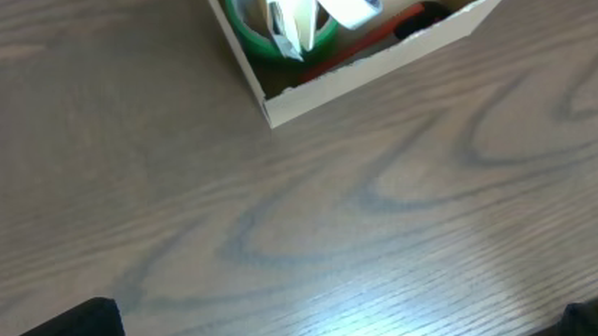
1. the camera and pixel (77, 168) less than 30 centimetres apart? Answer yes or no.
No
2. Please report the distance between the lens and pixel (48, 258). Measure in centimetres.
About 38.5 centimetres.
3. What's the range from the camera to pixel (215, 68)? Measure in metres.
It's 0.398 metres away.
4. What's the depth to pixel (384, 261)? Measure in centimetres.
Somewhere near 38.0 centimetres.
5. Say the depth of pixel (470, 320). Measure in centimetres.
It's roughly 37.4 centimetres from the lens.
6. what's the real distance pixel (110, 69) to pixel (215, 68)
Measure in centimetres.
My estimate is 8.7 centimetres.
